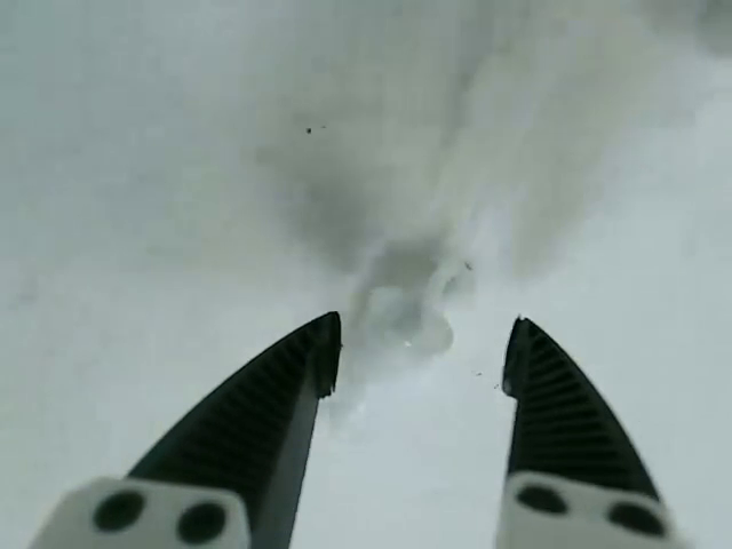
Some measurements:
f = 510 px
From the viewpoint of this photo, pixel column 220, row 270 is 142 millimetres away.
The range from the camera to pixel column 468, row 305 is 145 millimetres.
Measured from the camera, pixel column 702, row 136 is 123 millimetres away.
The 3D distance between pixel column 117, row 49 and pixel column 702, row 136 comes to 138 millimetres.
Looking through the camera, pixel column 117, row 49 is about 117 millimetres away.
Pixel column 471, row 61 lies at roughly 116 millimetres from the camera.
